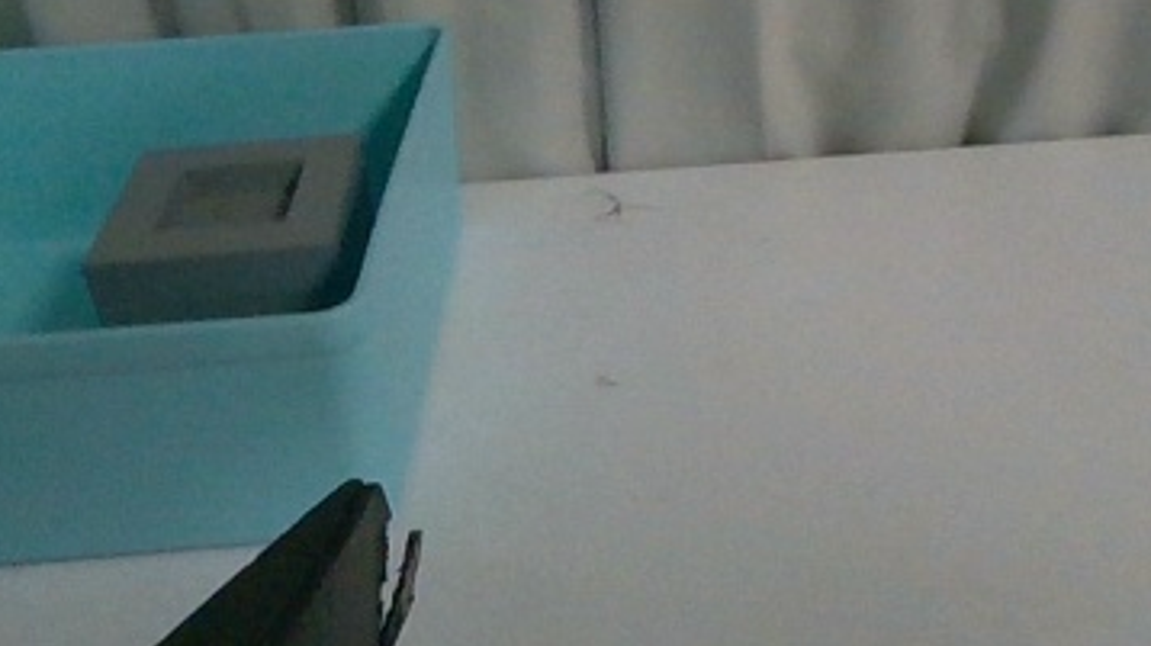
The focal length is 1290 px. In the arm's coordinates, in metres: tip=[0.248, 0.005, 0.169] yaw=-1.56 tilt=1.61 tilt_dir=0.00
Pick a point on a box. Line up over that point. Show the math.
Box: at (46, 419)
Where the gripper would land: below the picture
Offset right in the picture ≈ -0.243 m
Offset up in the picture ≈ 0.259 m
Picture right, in the arm's axes = (cos(yaw), sin(yaw)) = (cos(-1.56), sin(-1.56)) = (0.011, -1.000)
Picture up, in the arm's axes = (-sin(yaw), cos(yaw)) = (1.000, 0.011)
Move = offset right × picture right + offset up × picture up = -0.243 × (0.011, -1.000) + 0.259 × (1.000, 0.011) = (0.256, 0.246) m
New position = tip + move = (0.248, 0.005) + (0.256, 0.246) = (0.504, 0.251) m
Length of the move = √(0.256² + 0.246²) = 0.355 m
Lined up before moving (within 0.02 m)? 0.355 ≥ 0.02, so no
